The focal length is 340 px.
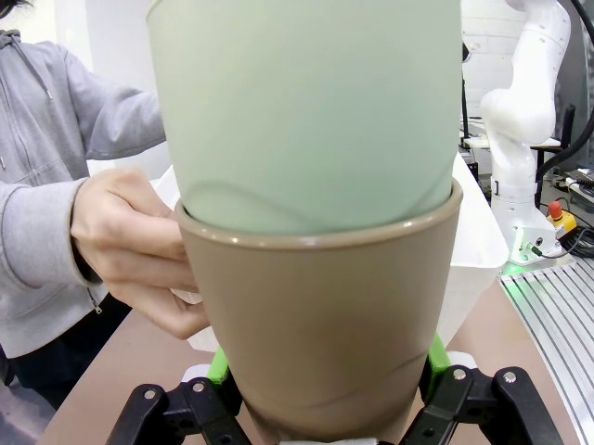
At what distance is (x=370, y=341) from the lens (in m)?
0.08

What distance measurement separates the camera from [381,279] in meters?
0.07

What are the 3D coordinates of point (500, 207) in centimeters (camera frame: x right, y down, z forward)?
(47.1, -5.0, 68.4)

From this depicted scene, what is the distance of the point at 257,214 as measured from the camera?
0.227ft

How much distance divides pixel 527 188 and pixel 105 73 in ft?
6.75

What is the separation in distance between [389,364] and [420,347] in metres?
0.01

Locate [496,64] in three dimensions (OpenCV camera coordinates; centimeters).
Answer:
(205.6, -170.6, 277.0)

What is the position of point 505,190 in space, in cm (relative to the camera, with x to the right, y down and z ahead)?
(47.0, -8.7, 66.0)

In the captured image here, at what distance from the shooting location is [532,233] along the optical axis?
2.174 ft

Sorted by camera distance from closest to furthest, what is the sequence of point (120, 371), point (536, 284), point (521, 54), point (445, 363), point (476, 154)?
point (445, 363) < point (120, 371) < point (521, 54) < point (536, 284) < point (476, 154)

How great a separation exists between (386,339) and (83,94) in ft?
2.17

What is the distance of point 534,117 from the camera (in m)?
0.51

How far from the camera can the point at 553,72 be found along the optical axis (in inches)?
19.43

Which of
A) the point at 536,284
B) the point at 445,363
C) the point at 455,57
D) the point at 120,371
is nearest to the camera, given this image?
the point at 455,57

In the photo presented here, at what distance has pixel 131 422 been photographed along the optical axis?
76mm

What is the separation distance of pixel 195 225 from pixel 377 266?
1.66 inches

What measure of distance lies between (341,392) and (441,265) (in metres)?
0.04

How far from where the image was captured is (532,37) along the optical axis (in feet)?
1.61

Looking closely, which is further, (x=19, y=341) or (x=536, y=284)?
(x=536, y=284)

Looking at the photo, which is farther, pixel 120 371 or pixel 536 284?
pixel 536 284

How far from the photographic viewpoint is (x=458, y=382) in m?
0.09

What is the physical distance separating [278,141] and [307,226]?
0.02 meters

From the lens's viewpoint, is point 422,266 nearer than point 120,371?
Yes
